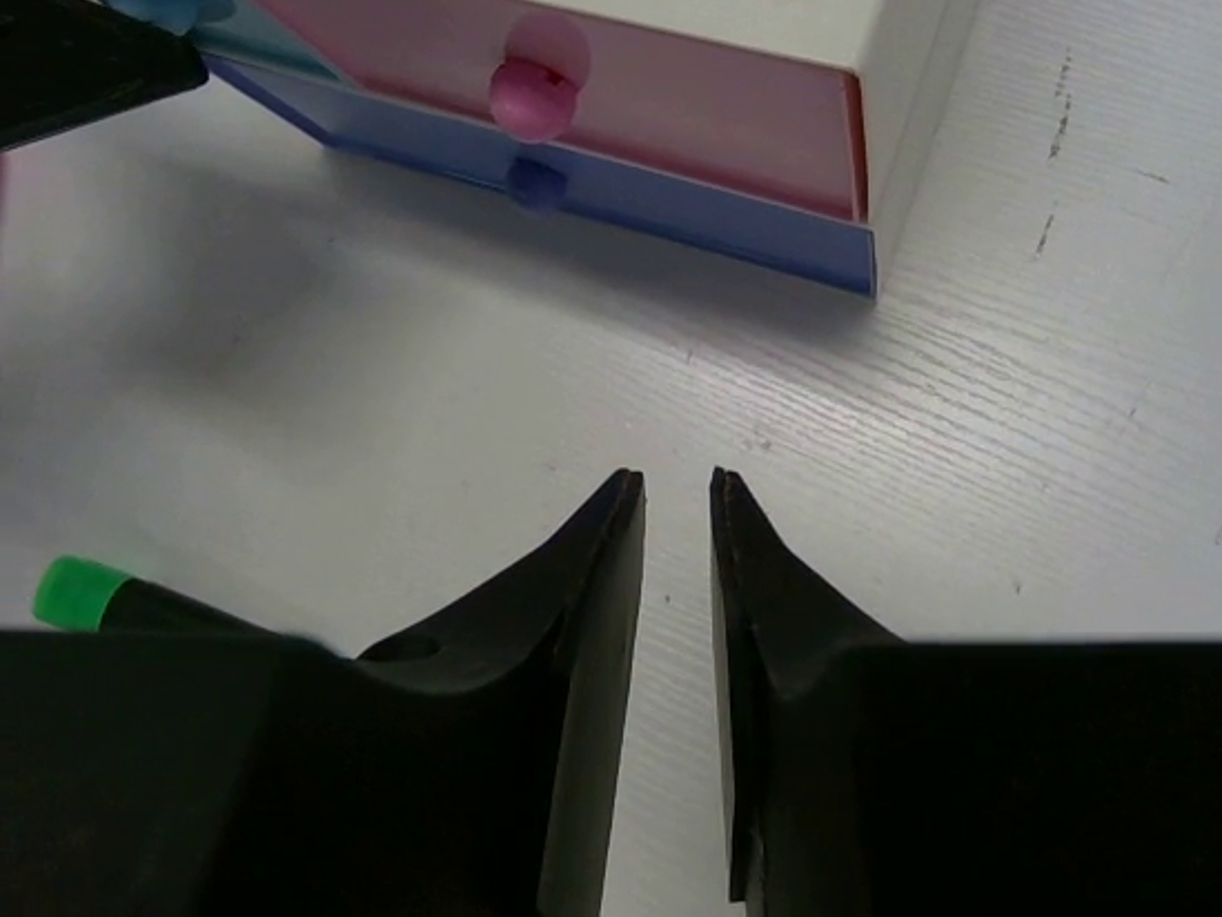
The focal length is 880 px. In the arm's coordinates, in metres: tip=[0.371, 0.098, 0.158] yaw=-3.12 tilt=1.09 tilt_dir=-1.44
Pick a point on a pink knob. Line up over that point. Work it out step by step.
Pink knob: pixel (541, 72)
Where the gripper would land: (780, 527)
Offset right in the picture ~ -0.034 m
Offset up in the picture ~ 0.091 m
Picture right, in the arm's axes = (cos(yaw), sin(yaw)) = (cos(-3.12), sin(-3.12)) = (-1.000, -0.022)
Picture up, in the arm's axes = (-sin(yaw), cos(yaw)) = (0.022, -1.000)
Move = offset right * picture right + offset up * picture up = -0.034 * (-1.000, -0.022) + 0.091 * (0.022, -1.000) = (0.036, -0.090) m
New position = tip + move = (0.371, 0.098) + (0.036, -0.090) = (0.407, 0.008) m
Distance to move = sqrt(0.036**2 + (-0.090)**2) = 0.097 m
Lined up already (within 0.02 m)? 0.097 >= 0.02, so no
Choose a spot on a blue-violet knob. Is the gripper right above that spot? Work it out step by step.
Blue-violet knob: pixel (533, 183)
Where the gripper would land: (780, 527)
Offset right in the picture ~ -0.072 m
Offset up in the picture ~ 0.105 m
Picture right, in the arm's axes = (cos(yaw), sin(yaw)) = (cos(-3.12), sin(-3.12)) = (-1.000, -0.022)
Picture up, in the arm's axes = (-sin(yaw), cos(yaw)) = (0.022, -1.000)
Move = offset right * picture right + offset up * picture up = -0.072 * (-1.000, -0.022) + 0.105 * (0.022, -1.000) = (0.074, -0.103) m
New position = tip + move = (0.371, 0.098) + (0.074, -0.103) = (0.445, -0.005) m
Distance to move = sqrt(0.074**2 + (-0.103)**2) = 0.127 m
Lined up (within 0.02 m)? 0.127 >= 0.02, so no
